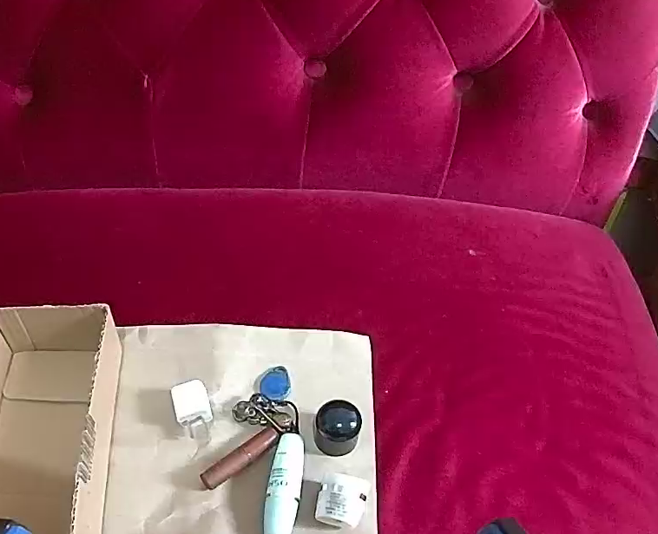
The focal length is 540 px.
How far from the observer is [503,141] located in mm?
635

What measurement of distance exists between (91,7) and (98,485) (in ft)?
1.66

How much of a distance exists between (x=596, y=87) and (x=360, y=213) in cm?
35.3

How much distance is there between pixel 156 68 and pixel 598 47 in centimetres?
52.3

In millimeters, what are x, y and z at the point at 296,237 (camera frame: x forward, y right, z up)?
(586, -35, 33)

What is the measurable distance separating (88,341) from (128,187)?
267 mm

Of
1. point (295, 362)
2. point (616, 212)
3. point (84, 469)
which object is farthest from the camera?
point (616, 212)

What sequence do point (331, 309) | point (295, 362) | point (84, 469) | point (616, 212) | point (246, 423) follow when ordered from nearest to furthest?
1. point (84, 469)
2. point (246, 423)
3. point (295, 362)
4. point (331, 309)
5. point (616, 212)

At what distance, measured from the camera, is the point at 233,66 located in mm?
568

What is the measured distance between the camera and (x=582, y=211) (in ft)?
2.28

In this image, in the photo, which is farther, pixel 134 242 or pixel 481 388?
pixel 134 242

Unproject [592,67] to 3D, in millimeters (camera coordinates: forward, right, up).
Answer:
(578, 330, 261)

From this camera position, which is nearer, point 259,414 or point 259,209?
point 259,414

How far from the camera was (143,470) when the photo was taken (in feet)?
1.30

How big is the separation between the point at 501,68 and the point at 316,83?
0.22m

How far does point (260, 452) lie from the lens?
411 millimetres

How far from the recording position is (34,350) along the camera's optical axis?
0.44 m

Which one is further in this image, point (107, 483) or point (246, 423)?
point (246, 423)

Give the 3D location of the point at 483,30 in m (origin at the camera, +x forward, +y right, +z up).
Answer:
(0.558, 0.181, 0.277)

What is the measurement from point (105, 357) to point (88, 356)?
0.199 ft

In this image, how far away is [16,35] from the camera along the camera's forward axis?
0.52 metres

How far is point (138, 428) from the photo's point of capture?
42.0 centimetres

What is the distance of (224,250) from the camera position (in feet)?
1.85
